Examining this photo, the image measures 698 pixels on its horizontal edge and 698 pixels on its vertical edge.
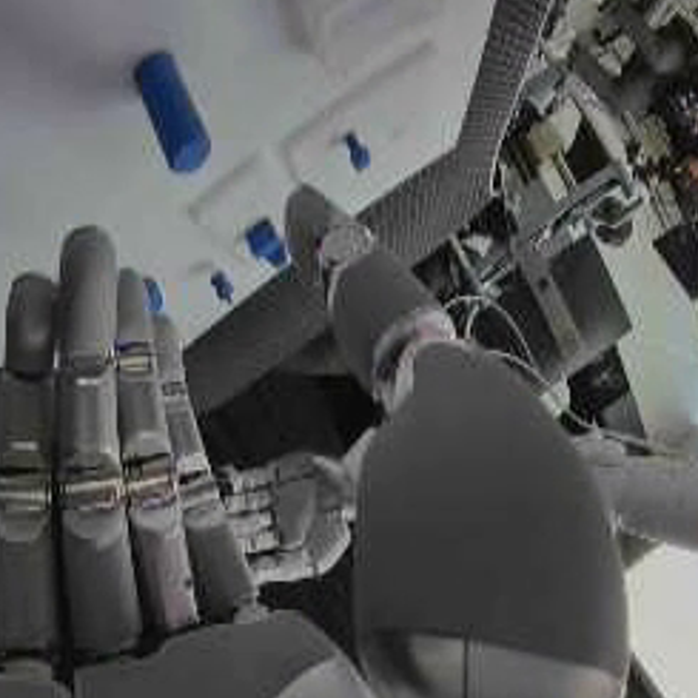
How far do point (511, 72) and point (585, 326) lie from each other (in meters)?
1.167

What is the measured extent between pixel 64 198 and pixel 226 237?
13.4cm

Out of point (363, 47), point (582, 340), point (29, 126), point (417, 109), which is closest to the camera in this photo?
point (29, 126)

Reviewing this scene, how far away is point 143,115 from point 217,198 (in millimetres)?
83

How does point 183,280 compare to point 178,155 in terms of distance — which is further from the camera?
point 183,280

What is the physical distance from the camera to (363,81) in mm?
214

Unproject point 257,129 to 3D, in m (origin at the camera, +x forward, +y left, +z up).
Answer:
(0.197, 0.047, 0.099)

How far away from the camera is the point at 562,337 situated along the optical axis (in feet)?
4.053

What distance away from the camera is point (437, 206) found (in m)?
0.527

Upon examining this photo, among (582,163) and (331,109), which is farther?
(582,163)

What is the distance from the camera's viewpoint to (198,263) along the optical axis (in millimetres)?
270

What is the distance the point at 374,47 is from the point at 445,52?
0.069 m

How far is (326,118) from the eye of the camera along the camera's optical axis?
0.221 m

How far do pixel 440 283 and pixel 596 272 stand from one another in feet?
1.935

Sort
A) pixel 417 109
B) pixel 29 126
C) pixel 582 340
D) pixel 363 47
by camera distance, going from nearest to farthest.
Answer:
pixel 29 126 → pixel 363 47 → pixel 417 109 → pixel 582 340

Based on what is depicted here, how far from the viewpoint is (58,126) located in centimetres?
11.1

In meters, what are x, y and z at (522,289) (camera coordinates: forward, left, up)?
(1.318, -0.624, 0.176)

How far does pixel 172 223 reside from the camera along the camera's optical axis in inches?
8.41

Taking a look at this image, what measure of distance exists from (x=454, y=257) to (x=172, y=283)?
45.97 inches

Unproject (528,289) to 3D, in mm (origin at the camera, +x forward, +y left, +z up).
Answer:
(1309, -643, 176)

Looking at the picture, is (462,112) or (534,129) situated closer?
(462,112)

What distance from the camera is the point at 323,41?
168 millimetres

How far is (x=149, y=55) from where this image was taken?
11.8 cm
